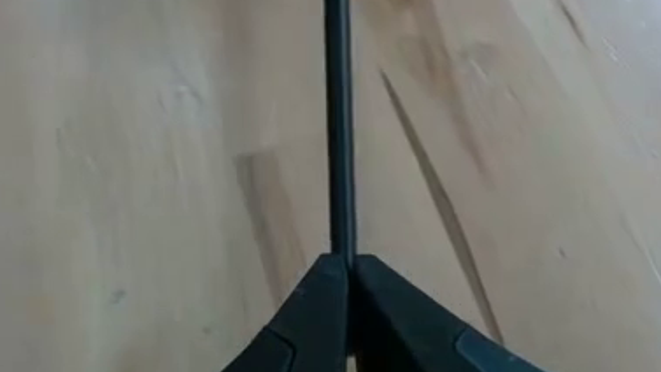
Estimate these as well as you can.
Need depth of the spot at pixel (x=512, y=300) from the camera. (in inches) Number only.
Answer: 5.0
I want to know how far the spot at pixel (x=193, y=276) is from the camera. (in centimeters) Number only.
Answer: 13.1
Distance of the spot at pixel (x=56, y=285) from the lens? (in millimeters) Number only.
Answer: 130
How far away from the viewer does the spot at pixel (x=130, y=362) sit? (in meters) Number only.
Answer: 0.123
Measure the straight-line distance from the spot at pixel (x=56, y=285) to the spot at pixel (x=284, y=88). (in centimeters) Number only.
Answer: 7.4
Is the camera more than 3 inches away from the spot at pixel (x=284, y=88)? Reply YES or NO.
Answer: YES
